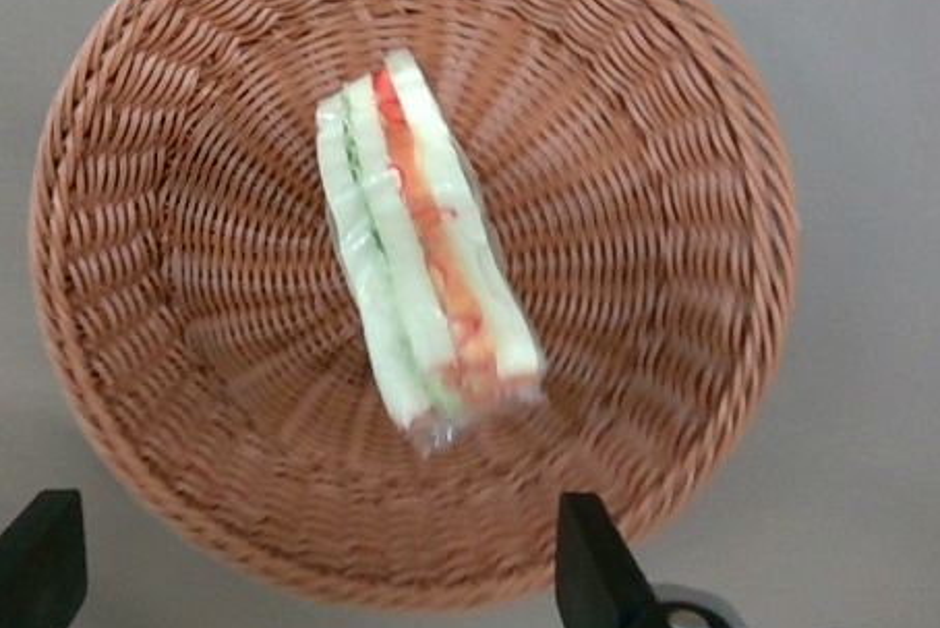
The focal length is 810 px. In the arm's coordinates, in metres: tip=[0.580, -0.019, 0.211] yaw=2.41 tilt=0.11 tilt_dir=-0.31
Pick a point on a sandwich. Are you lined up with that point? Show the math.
Sandwich: at (423, 247)
Where the gripper would land: (370, 366)
Offset right in the picture ≈ 0.014 m
Offset up in the picture ≈ 0.031 m
Picture right, in the arm's axes = (cos(yaw), sin(yaw)) = (cos(2.41), sin(2.41)) = (-0.744, 0.668)
Picture up, in the arm's axes = (-sin(yaw), cos(yaw)) = (-0.668, -0.744)
Move = offset right × picture right + offset up × picture up = 0.014 × (-0.744, 0.668) + 0.031 × (-0.668, -0.744) = (-0.031, -0.014) m
Goal = tip + move = (0.580, -0.019) + (-0.031, -0.014) = (0.549, -0.033) m
Length of the move = √((-0.031)² + (-0.014)²) = 0.034 m
Lined up (within 0.02 m)? 0.034 ≥ 0.02, so no
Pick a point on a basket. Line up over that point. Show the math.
Basket: at (133, 154)
Where the gripper would land: (370, 366)
Offset right in the picture ≈ -0.109 m
Offset up in the picture ≈ 0.054 m
Picture right, in the arm's axes = (cos(yaw), sin(yaw)) = (cos(2.41), sin(2.41)) = (-0.744, 0.668)
Picture up, in the arm's axes = (-sin(yaw), cos(yaw)) = (-0.668, -0.744)
Move = offset right × picture right + offset up × picture up = -0.109 × (-0.744, 0.668) + 0.054 × (-0.668, -0.744) = (0.045, -0.113) m
Goal = tip + move = (0.580, -0.019) + (0.045, -0.113) = (0.625, -0.132) m
Length of the move = √(0.045² + (-0.113)²) = 0.122 m
Lined up before the move (within 0.02 m)? 0.122 ≥ 0.02, so no
